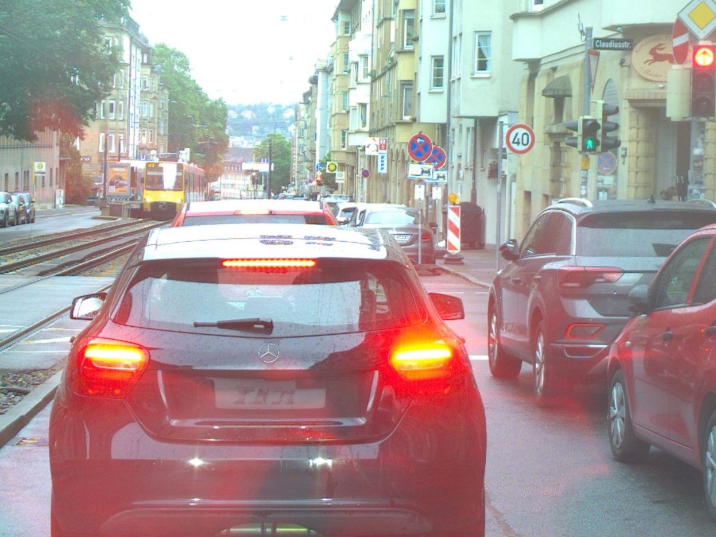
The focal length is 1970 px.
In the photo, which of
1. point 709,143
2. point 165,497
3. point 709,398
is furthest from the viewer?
point 709,143

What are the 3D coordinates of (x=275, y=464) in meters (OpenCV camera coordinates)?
(-0.32, 0.75, 7.57)

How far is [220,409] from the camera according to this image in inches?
299

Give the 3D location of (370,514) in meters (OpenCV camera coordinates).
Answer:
(0.05, 0.93, 7.54)

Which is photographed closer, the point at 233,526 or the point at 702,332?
the point at 233,526

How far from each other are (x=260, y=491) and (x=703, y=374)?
3163 millimetres

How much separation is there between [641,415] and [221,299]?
465cm

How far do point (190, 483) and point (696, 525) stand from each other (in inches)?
120

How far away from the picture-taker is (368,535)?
7.54 m

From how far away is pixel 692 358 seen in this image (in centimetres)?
1017

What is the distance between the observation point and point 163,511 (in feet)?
24.7

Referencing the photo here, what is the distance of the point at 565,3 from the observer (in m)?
47.8

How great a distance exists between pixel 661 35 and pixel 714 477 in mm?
26373

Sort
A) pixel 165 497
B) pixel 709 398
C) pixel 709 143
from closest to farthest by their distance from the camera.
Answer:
pixel 165 497 < pixel 709 398 < pixel 709 143

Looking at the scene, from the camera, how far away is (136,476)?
25.0 feet

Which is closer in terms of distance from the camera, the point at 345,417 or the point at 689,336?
the point at 345,417

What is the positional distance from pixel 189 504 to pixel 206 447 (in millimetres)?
226

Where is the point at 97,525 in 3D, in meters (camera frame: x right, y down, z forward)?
(-1.01, 0.98, 7.60)

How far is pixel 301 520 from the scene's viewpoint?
7527 mm

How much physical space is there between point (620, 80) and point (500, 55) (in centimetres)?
2070

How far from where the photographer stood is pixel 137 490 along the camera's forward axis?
7572 millimetres

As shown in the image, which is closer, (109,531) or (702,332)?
(109,531)

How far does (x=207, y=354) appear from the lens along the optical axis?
7.60 m
